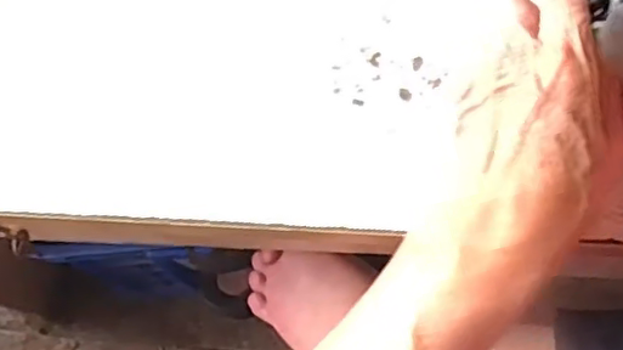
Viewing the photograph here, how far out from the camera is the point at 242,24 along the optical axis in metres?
0.408

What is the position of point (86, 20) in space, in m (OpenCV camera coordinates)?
(-0.130, -0.091, 0.423)

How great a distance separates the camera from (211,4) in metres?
0.414

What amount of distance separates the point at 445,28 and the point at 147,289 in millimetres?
781

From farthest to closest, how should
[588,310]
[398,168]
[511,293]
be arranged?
[588,310] → [398,168] → [511,293]

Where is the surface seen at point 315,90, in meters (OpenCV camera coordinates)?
(0.003, -0.047, 0.389)

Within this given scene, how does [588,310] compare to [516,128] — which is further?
[588,310]

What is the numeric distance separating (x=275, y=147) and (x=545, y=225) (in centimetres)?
15.0

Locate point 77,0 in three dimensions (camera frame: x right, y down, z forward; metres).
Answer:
(-0.136, -0.103, 0.425)

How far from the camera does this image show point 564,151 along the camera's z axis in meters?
0.292

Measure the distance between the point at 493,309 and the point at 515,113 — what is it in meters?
0.084

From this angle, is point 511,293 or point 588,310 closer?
point 511,293

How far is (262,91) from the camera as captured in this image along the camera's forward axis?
1.289 feet

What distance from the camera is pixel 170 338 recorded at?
1.098 metres

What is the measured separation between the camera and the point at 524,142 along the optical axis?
29.8 cm

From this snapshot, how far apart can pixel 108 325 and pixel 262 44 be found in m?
0.817

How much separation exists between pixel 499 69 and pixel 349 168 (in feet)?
0.331

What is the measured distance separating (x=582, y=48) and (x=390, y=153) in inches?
4.41

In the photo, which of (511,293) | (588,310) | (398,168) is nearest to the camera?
(511,293)

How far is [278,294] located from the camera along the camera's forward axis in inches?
22.91

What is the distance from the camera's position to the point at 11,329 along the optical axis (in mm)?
1174

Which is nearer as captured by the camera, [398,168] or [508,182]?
[508,182]

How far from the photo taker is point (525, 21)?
0.323 meters
